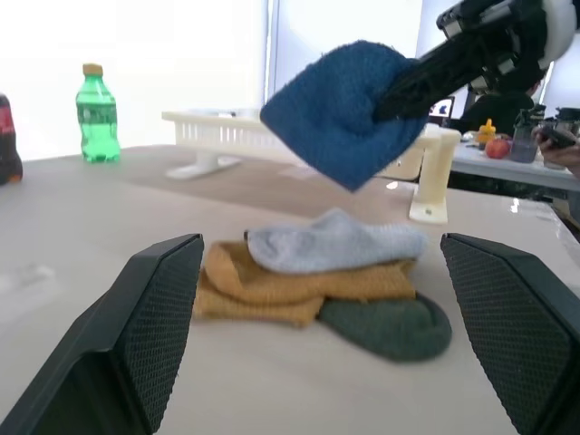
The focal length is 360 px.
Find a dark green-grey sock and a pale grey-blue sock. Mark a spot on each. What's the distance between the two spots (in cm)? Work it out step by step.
Dark green-grey sock: at (390, 327), depth ≈ 21.5 cm
Pale grey-blue sock: at (335, 246), depth ≈ 28.1 cm
Difference across the image ≈ 5.1 cm
Depth difference = 28.1 − 21.5 = 6.6 cm
Straight-line distance = √(difference across the image² + depth difference²) = √(5.1² + 6.6²) = 8.3 cm
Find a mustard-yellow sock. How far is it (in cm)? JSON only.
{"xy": [273, 285], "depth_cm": 24.2}
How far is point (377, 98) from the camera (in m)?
0.235
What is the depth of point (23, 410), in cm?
5.0
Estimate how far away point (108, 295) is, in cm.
6.6
